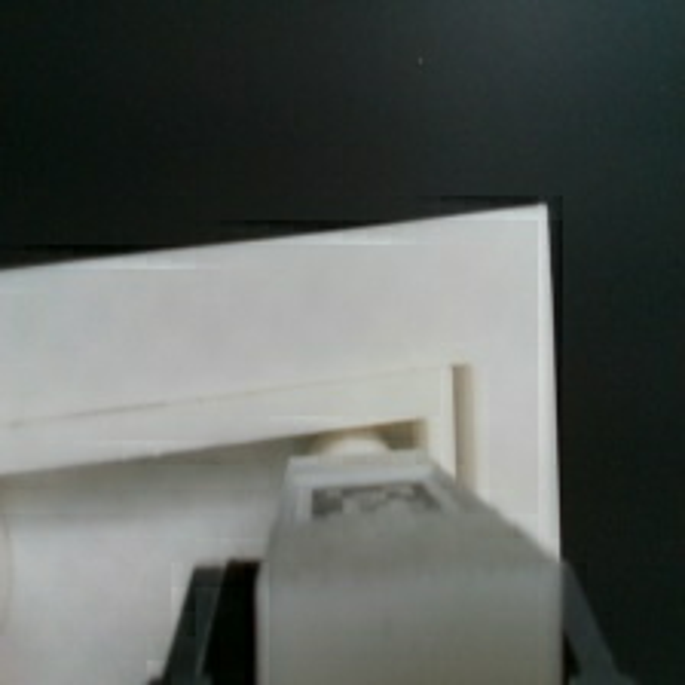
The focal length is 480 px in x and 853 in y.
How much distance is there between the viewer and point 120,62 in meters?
0.138

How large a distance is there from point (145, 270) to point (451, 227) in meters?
0.071

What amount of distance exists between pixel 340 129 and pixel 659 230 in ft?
0.319

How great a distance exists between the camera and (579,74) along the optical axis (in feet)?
0.472

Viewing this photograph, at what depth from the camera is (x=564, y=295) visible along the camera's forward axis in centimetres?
14.6

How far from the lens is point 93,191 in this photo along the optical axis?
13.9 centimetres

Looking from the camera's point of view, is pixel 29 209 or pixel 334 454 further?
pixel 29 209

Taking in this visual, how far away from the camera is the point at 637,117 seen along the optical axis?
145 mm

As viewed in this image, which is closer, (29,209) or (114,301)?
(114,301)

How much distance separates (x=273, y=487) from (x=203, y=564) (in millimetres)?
24

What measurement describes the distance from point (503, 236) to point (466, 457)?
0.101ft

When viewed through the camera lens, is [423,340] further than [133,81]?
No

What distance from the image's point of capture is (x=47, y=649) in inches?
5.46

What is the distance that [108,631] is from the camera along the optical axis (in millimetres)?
139

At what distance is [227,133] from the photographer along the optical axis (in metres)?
0.140

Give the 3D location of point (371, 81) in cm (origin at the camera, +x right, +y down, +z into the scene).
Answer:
(0.7, -4.2, 14.2)

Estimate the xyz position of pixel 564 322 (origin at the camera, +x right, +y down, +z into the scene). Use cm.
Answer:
(6.5, -0.2, 14.6)

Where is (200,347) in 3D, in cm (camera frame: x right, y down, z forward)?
(-3.4, 0.1, 11.3)

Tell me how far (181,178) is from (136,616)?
7.2 cm

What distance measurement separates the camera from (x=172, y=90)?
13.9 centimetres

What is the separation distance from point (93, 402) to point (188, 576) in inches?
1.67
